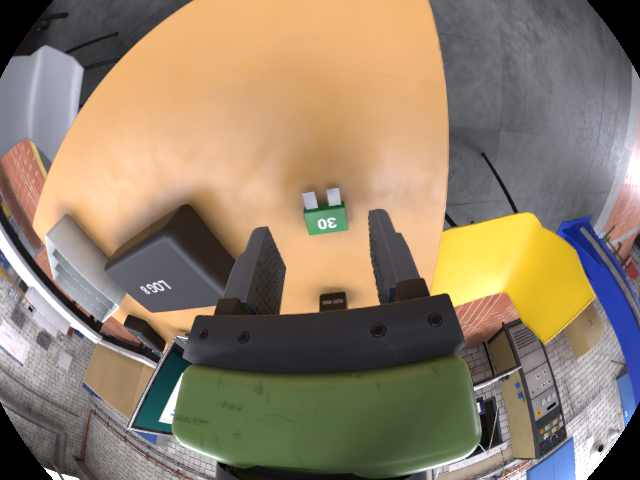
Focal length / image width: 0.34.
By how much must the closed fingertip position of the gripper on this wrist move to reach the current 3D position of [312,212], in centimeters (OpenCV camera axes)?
(-0.7, -2.0, 1.3)

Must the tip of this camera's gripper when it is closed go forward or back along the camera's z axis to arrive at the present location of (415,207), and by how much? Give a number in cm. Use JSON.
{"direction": "forward", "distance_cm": 1.9}

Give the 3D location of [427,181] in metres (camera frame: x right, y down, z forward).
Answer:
(0.076, -0.041, 0.135)

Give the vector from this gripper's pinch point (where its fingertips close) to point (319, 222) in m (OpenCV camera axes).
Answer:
(-0.002, -0.014, 0.018)

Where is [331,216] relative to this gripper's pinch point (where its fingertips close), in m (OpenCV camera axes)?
(0.006, -0.017, 0.015)

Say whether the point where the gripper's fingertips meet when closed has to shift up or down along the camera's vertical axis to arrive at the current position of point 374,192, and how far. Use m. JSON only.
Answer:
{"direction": "up", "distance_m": 0.034}

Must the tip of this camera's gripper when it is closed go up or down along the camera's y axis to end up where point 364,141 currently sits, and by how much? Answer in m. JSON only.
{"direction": "up", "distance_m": 0.061}

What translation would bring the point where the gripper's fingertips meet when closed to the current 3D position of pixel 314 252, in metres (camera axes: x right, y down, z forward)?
(-0.006, 0.009, 0.051)

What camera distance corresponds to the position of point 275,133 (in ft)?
0.383

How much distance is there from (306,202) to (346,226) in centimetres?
3.3

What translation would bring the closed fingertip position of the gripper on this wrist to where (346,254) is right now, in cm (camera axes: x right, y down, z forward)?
(2.1, 1.1, 5.2)

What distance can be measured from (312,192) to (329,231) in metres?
0.032

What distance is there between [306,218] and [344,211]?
0.026 metres

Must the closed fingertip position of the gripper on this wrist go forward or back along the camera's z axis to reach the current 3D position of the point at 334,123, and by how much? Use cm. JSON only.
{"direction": "back", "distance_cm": 1.9}

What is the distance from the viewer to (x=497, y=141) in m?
0.723

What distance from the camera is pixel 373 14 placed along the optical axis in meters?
0.067

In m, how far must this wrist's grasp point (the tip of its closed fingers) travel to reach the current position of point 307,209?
0.029

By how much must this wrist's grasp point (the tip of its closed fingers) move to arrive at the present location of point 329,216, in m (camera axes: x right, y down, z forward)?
(0.005, -0.017, 0.015)

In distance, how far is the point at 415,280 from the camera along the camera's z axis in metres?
0.074

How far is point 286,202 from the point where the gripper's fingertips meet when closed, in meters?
0.042
